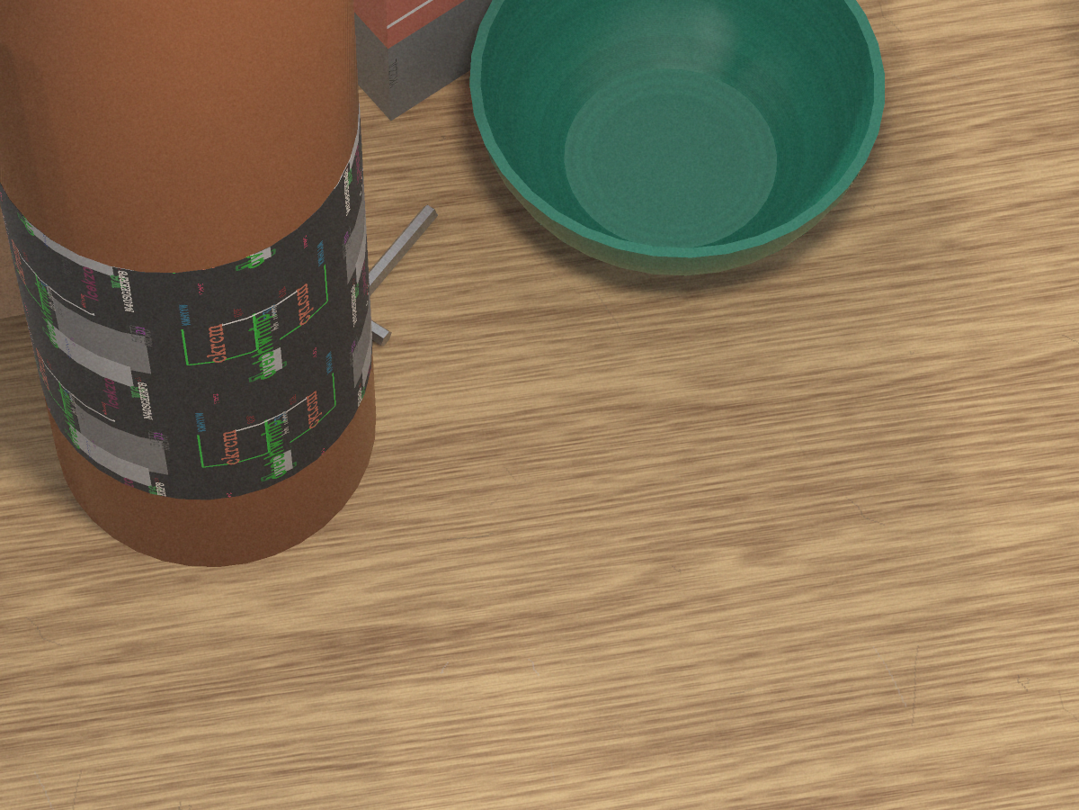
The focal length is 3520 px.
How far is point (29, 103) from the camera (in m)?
0.762
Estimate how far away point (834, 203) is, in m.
0.957
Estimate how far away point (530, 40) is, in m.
0.999
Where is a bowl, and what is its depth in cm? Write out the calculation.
Position in the image: (677, 121)
Edge pixels: (482, 137), (876, 137)
Span in pixels = 876 − 482 = 394 px
True span ≈ 10.7 cm
Depth = focal length × true span / span in pixels = 3520 × 10.7 / 394 = 95.6 cm
